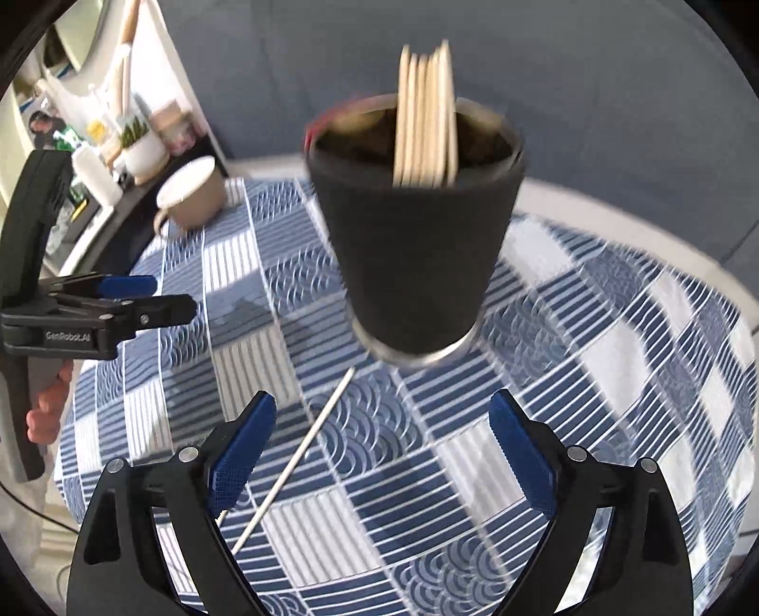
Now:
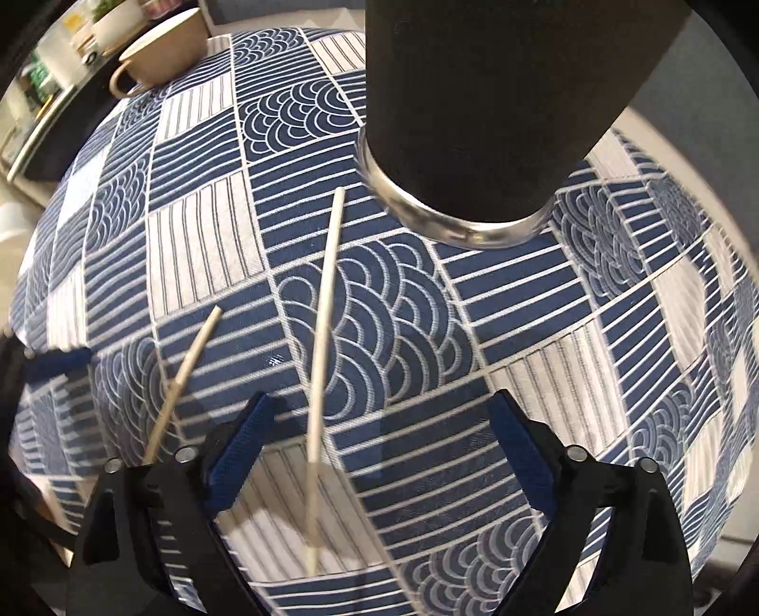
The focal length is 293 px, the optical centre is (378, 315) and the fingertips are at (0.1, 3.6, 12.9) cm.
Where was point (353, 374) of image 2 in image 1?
[353, 452]
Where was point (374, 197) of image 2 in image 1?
[360, 343]
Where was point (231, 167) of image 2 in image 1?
[266, 320]
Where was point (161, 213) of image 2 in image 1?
[222, 351]
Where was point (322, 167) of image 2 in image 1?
[327, 324]
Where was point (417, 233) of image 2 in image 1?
[388, 363]
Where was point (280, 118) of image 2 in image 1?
[295, 282]
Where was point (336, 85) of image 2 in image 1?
[329, 249]
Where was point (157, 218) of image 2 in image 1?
[220, 354]
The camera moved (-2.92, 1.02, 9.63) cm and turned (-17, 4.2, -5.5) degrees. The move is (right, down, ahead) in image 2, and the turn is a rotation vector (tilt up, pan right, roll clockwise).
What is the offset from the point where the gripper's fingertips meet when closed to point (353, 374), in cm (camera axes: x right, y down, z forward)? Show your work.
Match in image 1: (353, 452)
Lens distortion: too large to triangulate
Depth ≈ 12.2 cm
Right of the camera = (x − centre x) × depth / focal length = (353 − 378) × 12.2 / 293 = -1.0 cm
Down from the camera = (y − centre y) × depth / focal length = (374 − 315) × 12.2 / 293 = 2.5 cm
Offset = (right, down, depth) − fingertips = (-1.0, 2.5, 12.2) − (0.1, 3.6, 12.9) = (-1.1, -1.1, -0.7) cm
Is that point where the fingertips would close? maybe
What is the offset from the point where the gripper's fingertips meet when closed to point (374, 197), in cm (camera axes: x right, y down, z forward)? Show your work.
Match in image 1: (360, 343)
Lens distortion: too large to triangulate
Depth ≈ 13.9 cm
Right of the camera ≈ -0.2 cm
Down from the camera ≈ -6.0 cm
Offset = (right, down, depth) − fingertips = (-0.2, -6.0, 13.9) − (0.1, 3.6, 12.9) = (-0.3, -9.6, 1.0) cm
Is that point where the fingertips would close? no
